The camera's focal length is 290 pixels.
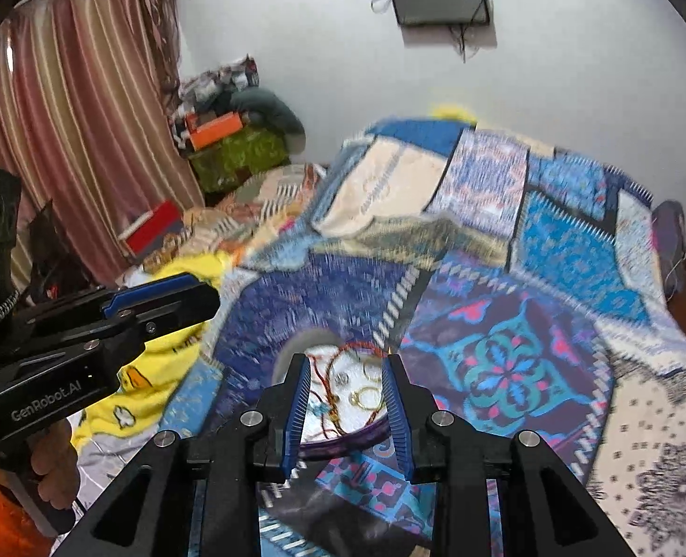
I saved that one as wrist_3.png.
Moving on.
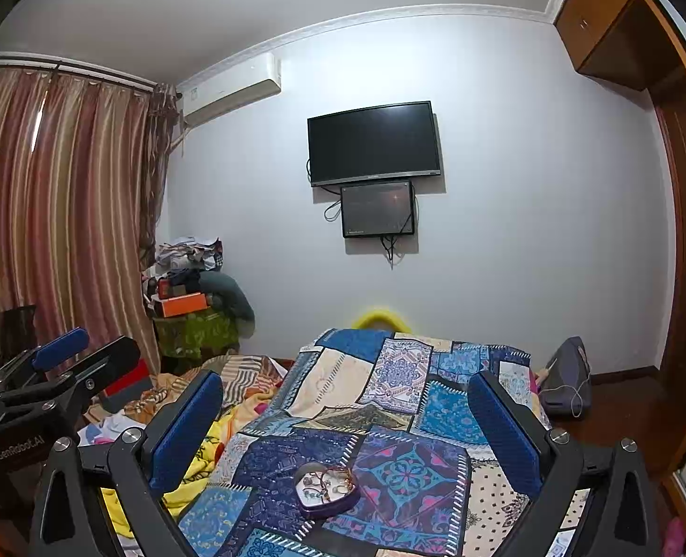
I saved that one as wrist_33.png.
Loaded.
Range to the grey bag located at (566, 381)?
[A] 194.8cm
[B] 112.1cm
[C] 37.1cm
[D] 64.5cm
[B] 112.1cm
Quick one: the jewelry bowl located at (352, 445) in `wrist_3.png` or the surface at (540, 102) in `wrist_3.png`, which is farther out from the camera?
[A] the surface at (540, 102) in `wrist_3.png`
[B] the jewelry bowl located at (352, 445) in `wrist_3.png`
[A] the surface at (540, 102) in `wrist_3.png`
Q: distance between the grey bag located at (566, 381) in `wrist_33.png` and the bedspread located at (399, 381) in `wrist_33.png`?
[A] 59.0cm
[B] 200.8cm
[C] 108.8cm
[C] 108.8cm
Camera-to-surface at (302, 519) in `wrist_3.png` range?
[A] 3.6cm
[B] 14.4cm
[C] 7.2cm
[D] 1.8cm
[B] 14.4cm
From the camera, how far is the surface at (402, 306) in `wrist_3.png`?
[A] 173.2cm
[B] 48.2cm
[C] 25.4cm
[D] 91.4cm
[C] 25.4cm
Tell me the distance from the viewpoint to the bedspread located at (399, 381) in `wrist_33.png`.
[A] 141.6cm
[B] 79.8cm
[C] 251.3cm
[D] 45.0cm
[B] 79.8cm
